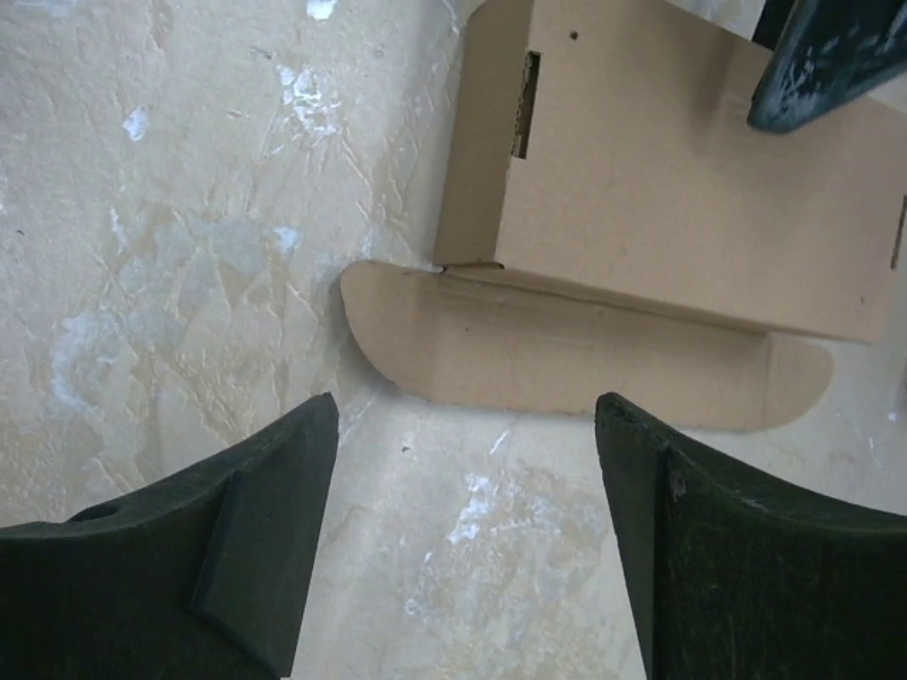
With respect to the gripper, is the box seen at (x=612, y=180) located on the left or on the right? Answer: right
What's the forward offset of the box seen at (x=612, y=180) from the fingertips along the tool axis, in cm? Answer: 6.0
